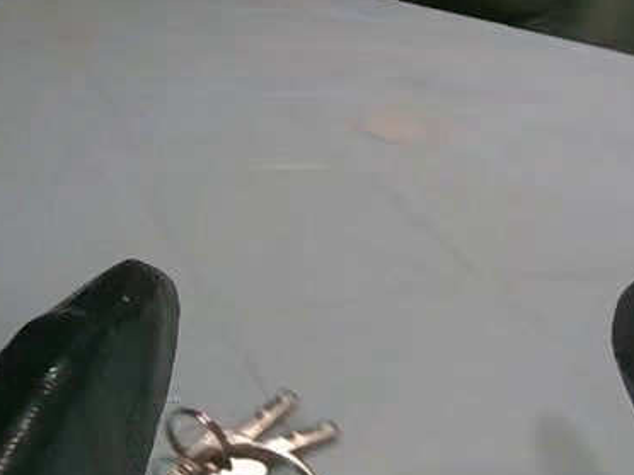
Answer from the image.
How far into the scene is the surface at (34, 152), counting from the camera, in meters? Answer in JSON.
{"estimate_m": 0.320}
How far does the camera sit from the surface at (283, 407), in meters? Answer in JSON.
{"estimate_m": 0.192}
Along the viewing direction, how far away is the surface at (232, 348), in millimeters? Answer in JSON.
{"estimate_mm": 214}
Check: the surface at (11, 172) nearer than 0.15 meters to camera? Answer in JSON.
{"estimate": false}
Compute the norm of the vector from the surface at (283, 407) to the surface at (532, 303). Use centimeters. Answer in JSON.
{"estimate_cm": 11.2}
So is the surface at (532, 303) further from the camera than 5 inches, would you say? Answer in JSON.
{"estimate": true}
